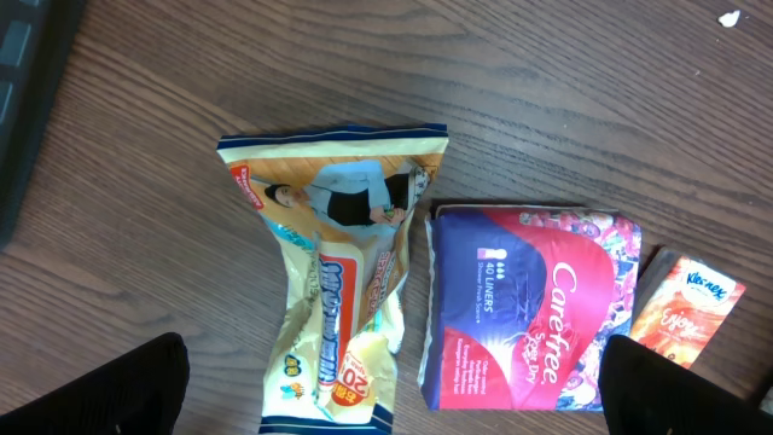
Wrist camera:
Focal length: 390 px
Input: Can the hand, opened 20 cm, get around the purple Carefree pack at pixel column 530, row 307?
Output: Yep
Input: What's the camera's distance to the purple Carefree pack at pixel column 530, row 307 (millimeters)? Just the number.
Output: 227
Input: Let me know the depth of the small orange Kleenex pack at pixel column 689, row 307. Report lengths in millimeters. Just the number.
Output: 262
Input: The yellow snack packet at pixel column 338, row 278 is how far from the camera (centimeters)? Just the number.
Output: 20.9
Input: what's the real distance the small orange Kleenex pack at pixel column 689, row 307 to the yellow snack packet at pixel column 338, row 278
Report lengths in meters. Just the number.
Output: 0.237
